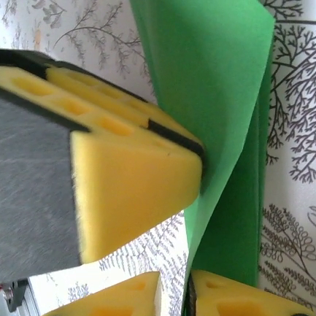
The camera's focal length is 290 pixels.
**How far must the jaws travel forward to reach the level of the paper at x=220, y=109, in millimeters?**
22 mm.

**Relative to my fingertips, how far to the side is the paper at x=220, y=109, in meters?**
Right by 0.015 m.

